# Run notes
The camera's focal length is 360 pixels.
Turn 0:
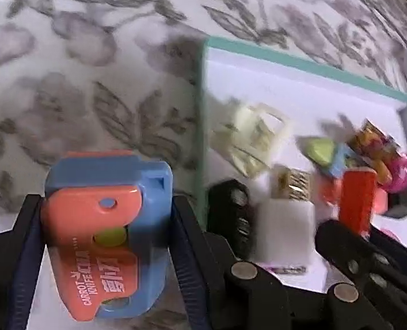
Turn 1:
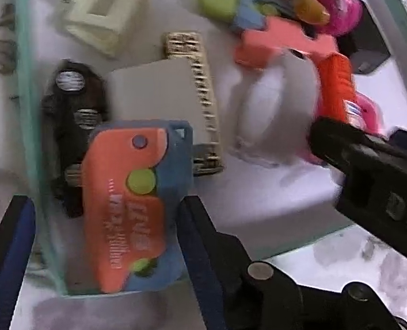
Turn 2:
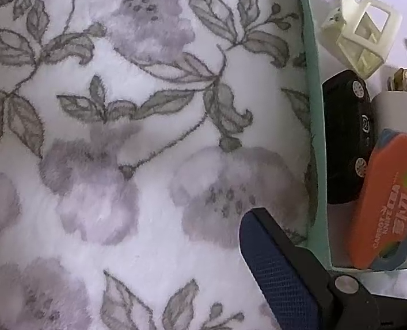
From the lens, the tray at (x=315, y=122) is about 0.195 m away.
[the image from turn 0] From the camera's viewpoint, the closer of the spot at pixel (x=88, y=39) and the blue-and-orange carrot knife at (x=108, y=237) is the blue-and-orange carrot knife at (x=108, y=237).
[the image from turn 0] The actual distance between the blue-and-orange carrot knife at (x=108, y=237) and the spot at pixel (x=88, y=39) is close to 0.219 m.
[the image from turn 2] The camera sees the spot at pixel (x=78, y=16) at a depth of 0.209 m.
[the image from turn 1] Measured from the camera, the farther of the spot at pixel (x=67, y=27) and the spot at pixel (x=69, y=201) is the spot at pixel (x=67, y=27).
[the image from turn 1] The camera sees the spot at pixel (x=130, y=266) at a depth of 0.134 m.
